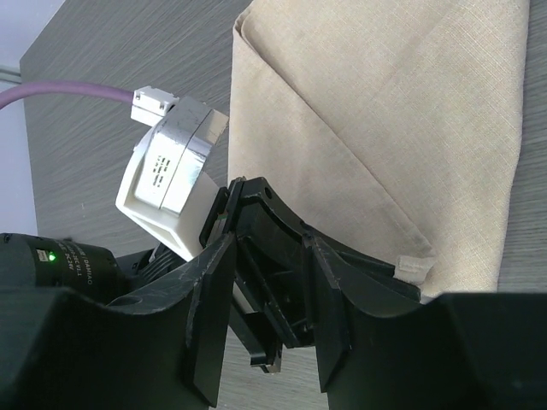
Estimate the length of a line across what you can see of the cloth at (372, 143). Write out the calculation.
True size ≈ 24.1 cm
Opposite edges: (230, 139), (519, 149)
Size in pixels = √((519 − 230)² + (149 − 139)²) = 289 px
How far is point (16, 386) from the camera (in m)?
0.031
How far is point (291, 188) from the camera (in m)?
0.303
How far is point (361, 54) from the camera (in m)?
0.259
